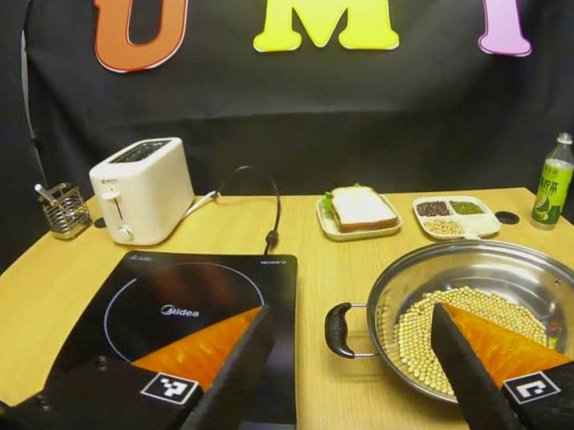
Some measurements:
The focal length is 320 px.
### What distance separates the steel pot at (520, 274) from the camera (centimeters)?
It's about 31.1 cm away.

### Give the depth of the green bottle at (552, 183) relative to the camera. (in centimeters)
It's 40.3 cm away.

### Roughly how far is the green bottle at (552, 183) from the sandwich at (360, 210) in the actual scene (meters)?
The distance is about 0.358 m.

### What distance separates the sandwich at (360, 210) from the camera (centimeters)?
Somewhere near 55.0 cm.

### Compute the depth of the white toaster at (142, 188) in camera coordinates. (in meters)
Maybe 0.493 m.

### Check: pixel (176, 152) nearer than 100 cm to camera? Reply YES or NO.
YES

